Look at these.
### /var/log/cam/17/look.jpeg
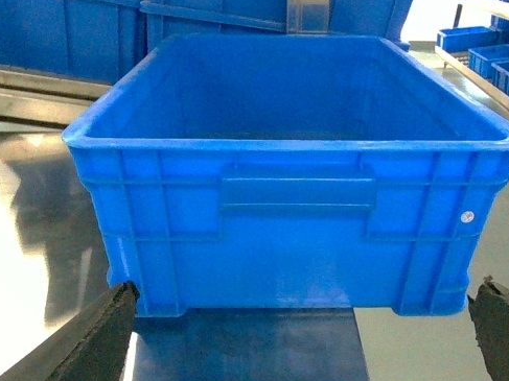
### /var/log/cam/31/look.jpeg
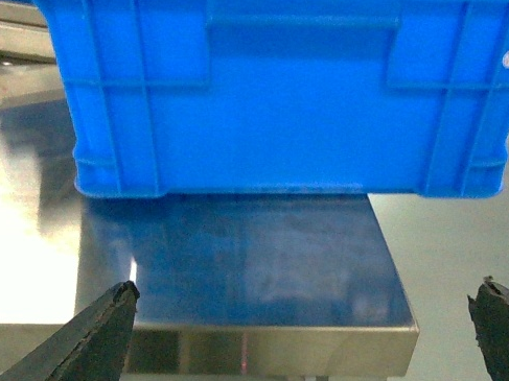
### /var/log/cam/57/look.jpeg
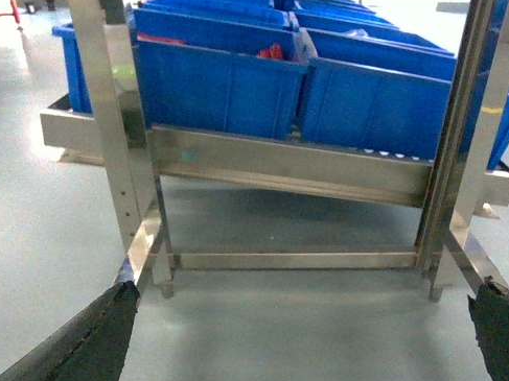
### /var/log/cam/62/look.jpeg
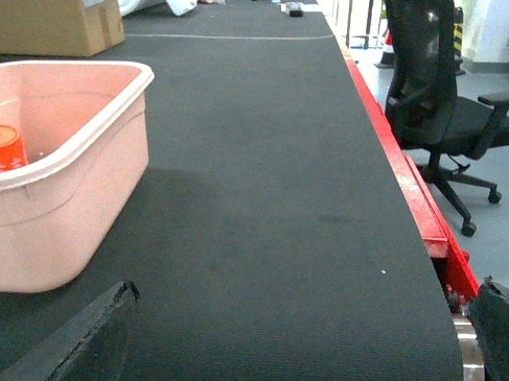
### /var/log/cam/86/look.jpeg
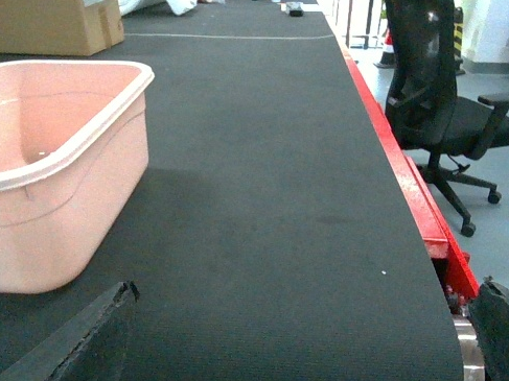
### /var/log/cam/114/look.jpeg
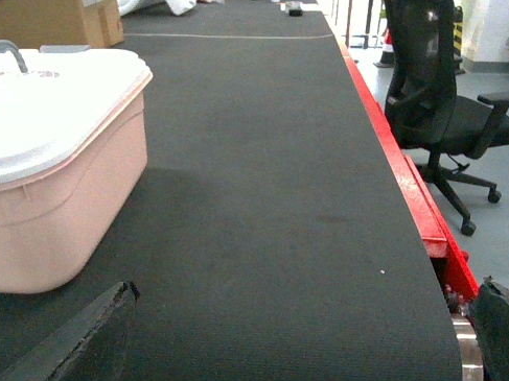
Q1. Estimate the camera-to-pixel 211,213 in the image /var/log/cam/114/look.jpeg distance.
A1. Depth: 52.4 centimeters.

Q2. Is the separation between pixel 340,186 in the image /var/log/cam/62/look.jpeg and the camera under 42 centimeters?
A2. No

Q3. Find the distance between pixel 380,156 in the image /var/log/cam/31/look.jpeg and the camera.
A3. Approximately 29.8 centimeters.

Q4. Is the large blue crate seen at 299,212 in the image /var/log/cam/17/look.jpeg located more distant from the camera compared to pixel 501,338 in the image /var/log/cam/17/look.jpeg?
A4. Yes

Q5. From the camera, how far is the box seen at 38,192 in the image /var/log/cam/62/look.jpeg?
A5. I'd estimate 33.1 centimeters.

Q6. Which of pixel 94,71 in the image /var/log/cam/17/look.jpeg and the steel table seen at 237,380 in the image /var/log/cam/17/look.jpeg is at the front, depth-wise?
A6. the steel table seen at 237,380 in the image /var/log/cam/17/look.jpeg

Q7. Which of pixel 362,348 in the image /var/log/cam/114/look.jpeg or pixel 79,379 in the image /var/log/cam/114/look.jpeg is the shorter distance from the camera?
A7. Pixel 79,379 in the image /var/log/cam/114/look.jpeg is nearer.

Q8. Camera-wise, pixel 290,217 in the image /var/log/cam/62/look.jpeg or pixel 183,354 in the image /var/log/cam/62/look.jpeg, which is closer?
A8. Closer: pixel 183,354 in the image /var/log/cam/62/look.jpeg

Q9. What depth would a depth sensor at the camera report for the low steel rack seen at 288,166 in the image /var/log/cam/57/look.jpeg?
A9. Estimated at 85.2 centimeters.

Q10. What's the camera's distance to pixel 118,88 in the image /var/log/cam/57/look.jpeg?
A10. Looks like 65.5 centimeters.

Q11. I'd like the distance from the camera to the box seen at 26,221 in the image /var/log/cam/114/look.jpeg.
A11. Somewhere near 33.9 centimeters.

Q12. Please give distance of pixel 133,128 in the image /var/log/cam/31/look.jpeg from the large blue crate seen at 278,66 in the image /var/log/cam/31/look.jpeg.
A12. Straight line: 10.4 centimeters.

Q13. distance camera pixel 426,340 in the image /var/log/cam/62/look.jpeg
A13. Somewhere near 35.9 centimeters.

